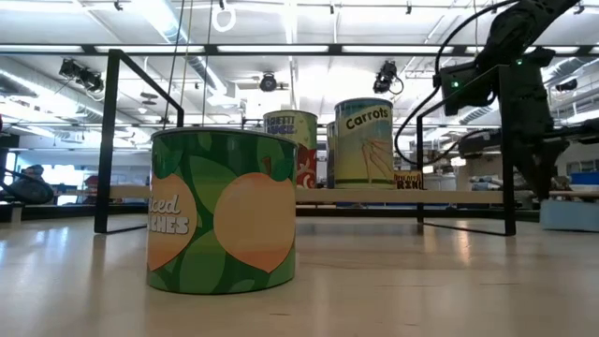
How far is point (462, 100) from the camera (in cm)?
46.9
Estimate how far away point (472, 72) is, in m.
0.458
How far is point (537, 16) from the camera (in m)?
0.427
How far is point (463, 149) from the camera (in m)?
0.438
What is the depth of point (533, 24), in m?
0.428
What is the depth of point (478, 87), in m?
0.452
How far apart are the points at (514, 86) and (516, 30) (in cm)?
7.9
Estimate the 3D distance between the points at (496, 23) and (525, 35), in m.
0.042
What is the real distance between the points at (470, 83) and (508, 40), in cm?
7.2
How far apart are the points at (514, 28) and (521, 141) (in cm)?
16.0
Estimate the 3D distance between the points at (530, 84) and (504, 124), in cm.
6.1
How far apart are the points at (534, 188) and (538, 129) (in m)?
0.086
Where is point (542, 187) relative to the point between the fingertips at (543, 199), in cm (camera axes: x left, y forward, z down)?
0.5, -0.5, -1.6
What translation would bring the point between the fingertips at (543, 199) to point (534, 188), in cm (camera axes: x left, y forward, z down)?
1.1, 0.0, -1.5
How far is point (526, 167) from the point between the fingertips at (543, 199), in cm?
4.9
